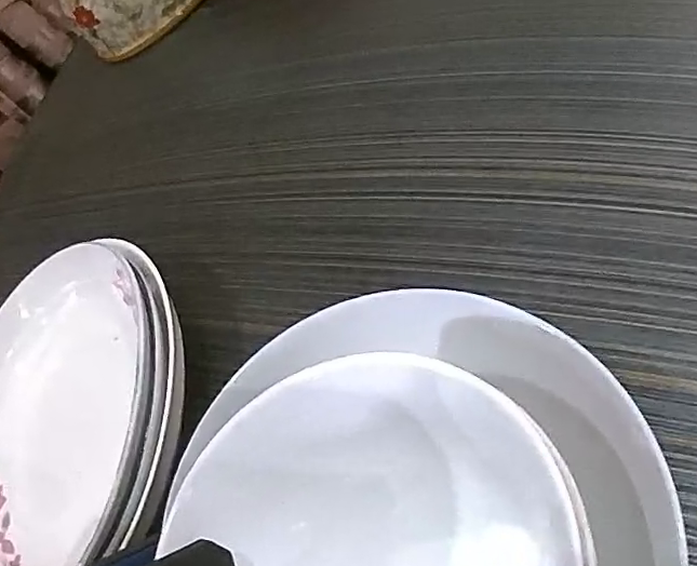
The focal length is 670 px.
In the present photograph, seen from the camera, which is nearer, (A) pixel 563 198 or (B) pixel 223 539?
(B) pixel 223 539

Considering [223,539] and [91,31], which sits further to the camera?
[91,31]

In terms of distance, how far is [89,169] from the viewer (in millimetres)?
442

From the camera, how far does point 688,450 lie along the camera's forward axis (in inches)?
7.08

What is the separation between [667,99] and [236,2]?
31.7 cm

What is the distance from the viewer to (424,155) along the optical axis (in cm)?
28.6

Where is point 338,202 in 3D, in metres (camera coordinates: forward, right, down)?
(0.298, -0.005, -0.036)

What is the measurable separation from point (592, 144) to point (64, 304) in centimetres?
26.5

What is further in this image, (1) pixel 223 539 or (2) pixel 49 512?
(2) pixel 49 512

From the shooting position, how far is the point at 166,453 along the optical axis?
0.246 metres

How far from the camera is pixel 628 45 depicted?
10.36 inches

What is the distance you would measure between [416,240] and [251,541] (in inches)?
5.60

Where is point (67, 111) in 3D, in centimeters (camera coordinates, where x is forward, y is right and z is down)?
(51.4, -24.0, -15.1)

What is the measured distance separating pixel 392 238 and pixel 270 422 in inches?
4.99

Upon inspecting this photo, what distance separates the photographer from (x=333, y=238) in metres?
0.290

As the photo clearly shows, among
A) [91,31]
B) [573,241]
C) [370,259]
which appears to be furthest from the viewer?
[91,31]

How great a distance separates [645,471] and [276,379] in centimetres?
10.6

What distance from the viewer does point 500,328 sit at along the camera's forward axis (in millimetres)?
162

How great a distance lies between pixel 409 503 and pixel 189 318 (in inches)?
7.61

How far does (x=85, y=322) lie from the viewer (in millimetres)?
324

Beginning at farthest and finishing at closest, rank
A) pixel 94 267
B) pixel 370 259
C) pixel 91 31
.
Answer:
pixel 91 31 → pixel 94 267 → pixel 370 259

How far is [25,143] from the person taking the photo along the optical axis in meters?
0.539

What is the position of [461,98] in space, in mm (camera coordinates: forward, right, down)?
(292, 46, -84)
